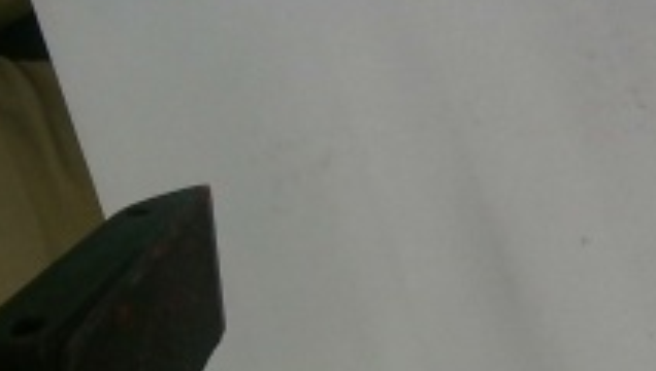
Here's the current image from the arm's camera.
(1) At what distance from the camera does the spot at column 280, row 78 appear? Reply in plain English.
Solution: Its depth is about 25.5 cm.
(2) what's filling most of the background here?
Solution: A plain pale grey-white surface with faint smudges
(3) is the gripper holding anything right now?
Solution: Nothing can be seen held by the dark jaw at the lower left.
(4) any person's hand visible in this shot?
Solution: No, there's no hand in view.
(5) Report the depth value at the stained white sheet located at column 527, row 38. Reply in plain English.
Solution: 23.8 cm, roughly.
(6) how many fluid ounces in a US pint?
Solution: 16 fluid ounces
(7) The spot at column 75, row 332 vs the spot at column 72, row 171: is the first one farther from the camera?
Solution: no
